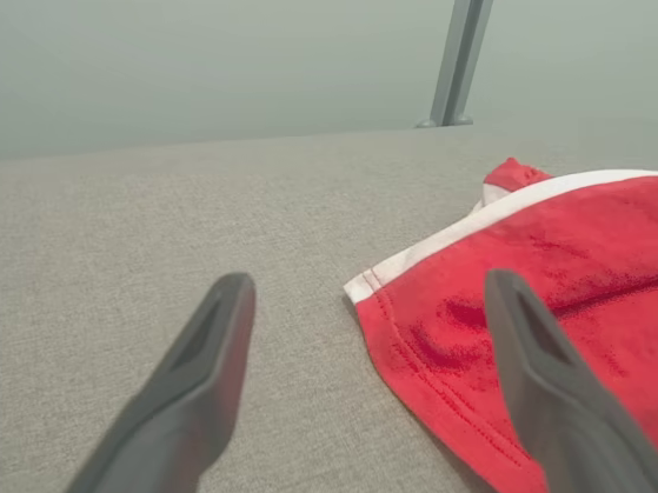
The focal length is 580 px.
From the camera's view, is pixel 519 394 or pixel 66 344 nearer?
pixel 519 394

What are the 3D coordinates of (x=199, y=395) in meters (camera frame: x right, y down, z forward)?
(-0.018, 0.021, 0.081)

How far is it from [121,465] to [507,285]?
0.209ft

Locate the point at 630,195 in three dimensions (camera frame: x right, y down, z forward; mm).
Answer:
(136, -23, 249)

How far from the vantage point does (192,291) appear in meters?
0.288

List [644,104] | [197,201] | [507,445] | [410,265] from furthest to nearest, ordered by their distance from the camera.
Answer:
[644,104] → [197,201] → [410,265] → [507,445]

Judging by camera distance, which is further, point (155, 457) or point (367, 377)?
point (367, 377)

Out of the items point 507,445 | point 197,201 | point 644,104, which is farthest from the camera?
point 644,104

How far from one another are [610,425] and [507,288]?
0.031 meters

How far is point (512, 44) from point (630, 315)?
743 millimetres

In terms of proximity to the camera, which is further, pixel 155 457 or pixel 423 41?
pixel 423 41

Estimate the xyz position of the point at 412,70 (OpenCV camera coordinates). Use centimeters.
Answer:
(12.1, -25.4, 82.4)

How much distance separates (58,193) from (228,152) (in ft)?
0.414

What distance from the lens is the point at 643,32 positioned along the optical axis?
95.4cm

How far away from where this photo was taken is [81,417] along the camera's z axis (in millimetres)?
226

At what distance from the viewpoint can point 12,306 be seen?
271 mm

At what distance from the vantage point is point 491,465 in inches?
8.30

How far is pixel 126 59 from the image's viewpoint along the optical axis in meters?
0.667

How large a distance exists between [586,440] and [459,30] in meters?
0.845

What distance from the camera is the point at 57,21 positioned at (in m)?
0.619

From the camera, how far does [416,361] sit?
249 millimetres

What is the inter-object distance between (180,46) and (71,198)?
0.384m

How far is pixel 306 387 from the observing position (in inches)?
9.71
